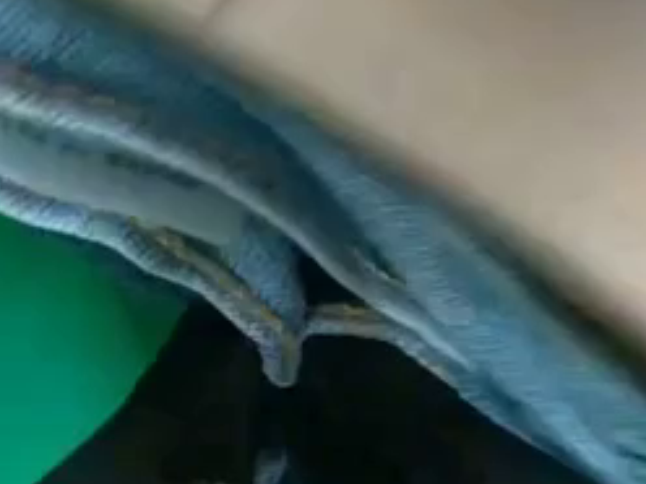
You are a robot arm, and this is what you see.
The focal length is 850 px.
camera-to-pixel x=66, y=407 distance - 110 mm.
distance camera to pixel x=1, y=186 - 83 mm.
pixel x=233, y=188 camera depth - 89 mm.
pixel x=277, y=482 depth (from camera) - 97 mm.
